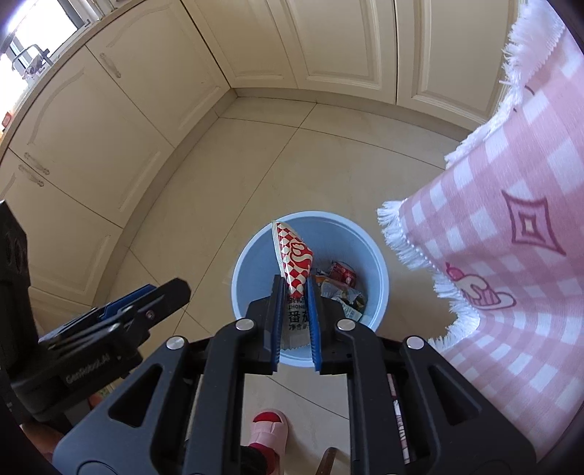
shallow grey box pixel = No shallow grey box in this image
round light-blue plastic bin in frame = Yes
viewer distance to the spot at pixel (279, 369) (cm) = 50
further back: the spot at pixel (206, 221) or the spot at pixel (255, 368) = spot at pixel (206, 221)
